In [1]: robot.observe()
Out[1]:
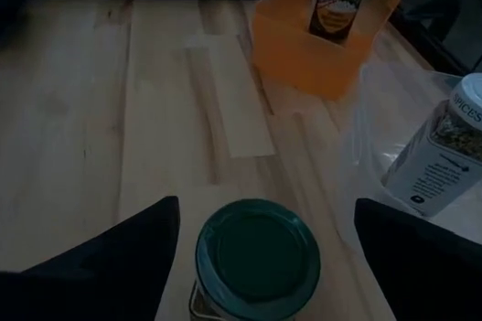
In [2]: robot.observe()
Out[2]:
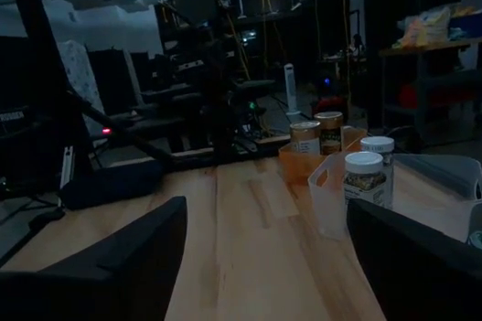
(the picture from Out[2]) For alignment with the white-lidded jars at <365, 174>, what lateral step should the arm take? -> 0.134 m to the right.
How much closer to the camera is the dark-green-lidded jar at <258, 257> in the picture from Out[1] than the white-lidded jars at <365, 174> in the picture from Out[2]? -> 0.250 m.
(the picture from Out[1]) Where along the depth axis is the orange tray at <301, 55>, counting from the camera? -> ~0.309 m.
